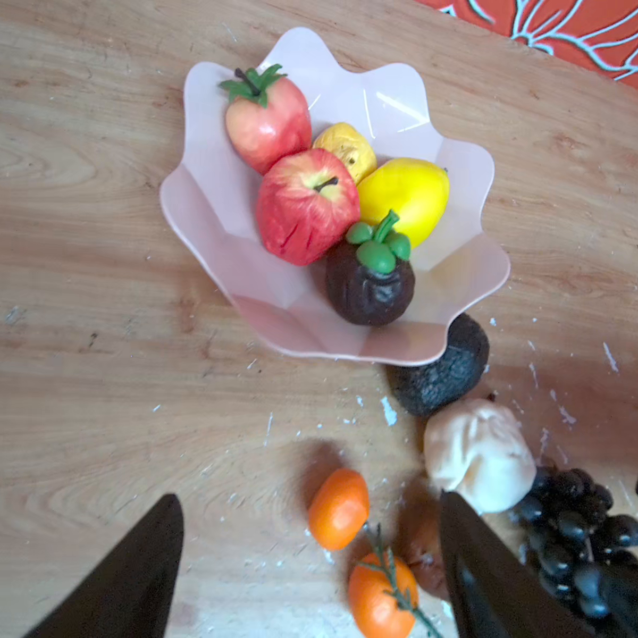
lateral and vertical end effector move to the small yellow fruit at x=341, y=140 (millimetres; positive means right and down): (27, -72)
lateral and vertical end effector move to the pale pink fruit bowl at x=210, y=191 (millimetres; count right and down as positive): (-66, -44)
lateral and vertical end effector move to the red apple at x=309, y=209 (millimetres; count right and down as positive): (2, -38)
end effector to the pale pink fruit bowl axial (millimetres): 191
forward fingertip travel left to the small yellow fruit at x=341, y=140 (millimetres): 232
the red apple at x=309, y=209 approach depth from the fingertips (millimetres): 167
